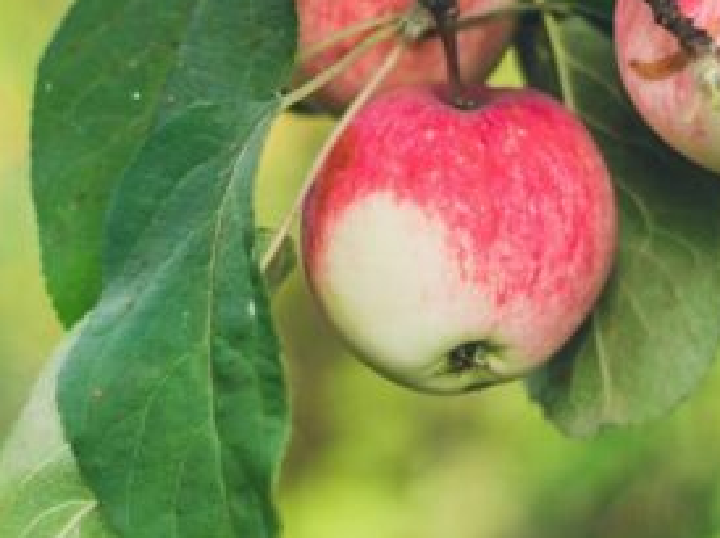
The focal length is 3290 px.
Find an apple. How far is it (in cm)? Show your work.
Position in the image: (458, 234)
Endpoints: (329, 318), (595, 145)
Apparent size = sqrt((595 - 329)**2 + (318 - 145)**2) = 317 px
True size ~ 6.8 cm
Depth = focal length * true size / apparent size = 3290 * 6.8 / 317 = 70.6 cm
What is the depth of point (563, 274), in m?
0.710
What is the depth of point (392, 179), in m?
0.702
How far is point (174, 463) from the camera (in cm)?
64.5
